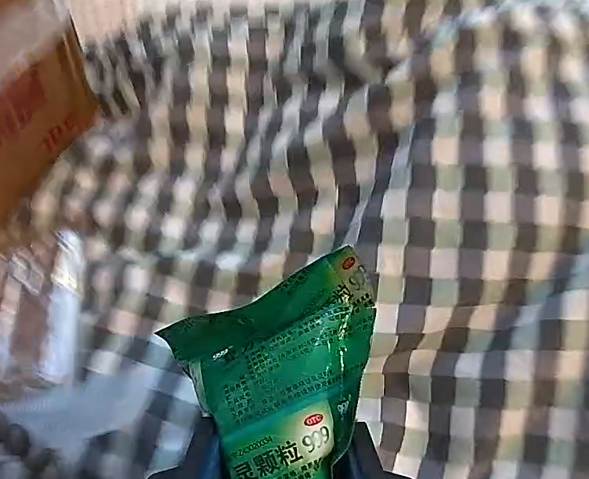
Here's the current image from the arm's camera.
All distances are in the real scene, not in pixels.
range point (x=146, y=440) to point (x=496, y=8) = 219 millimeters
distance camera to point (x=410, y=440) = 154 millimeters
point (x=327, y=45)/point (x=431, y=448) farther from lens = Point (x=327, y=45)
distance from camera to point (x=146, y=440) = 162 millimeters
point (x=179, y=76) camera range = 229 millimeters
